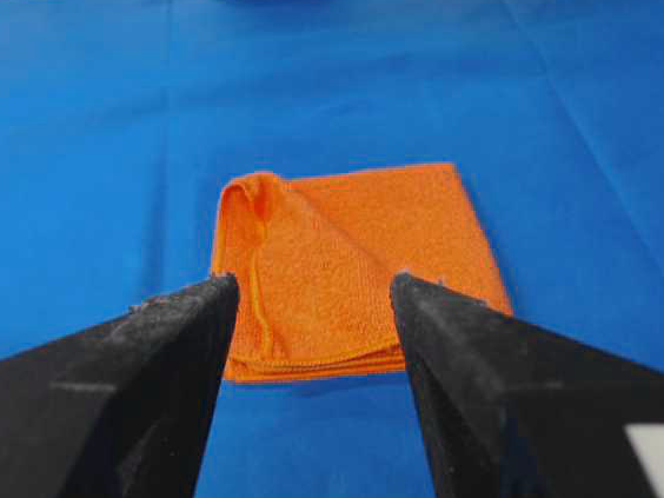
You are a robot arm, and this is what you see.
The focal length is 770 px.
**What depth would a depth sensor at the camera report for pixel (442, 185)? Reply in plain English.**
Looking through the camera, pixel (442, 185) is about 0.475 m away.

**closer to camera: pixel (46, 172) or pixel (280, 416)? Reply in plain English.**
Of pixel (280, 416) and pixel (46, 172), the one nearer the lens is pixel (280, 416).

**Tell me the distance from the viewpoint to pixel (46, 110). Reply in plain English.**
Pixel (46, 110) sits 0.615 m from the camera.

